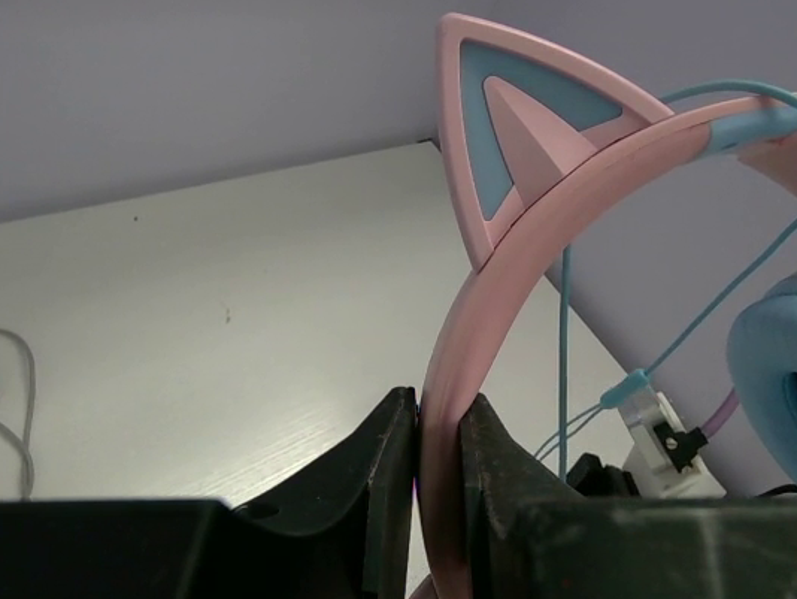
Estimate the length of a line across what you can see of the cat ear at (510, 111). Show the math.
Physical span ≈ 4.0 cm
Endpoints: (441, 24), (563, 177)
Apparent span = √((563 - 441)² + (177 - 24)²) = 196 px
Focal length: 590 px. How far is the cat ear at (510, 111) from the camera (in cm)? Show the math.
Depth = focal length × physical span / apparent span = 590 × 4.0 / 196 = 12.0 cm
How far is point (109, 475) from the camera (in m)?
0.500
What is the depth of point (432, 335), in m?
0.731
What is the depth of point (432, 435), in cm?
12.4
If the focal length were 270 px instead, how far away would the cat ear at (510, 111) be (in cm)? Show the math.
Depth = focal length × physical span / apparent span = 270 × 4.0 / 196 = 5.5 cm
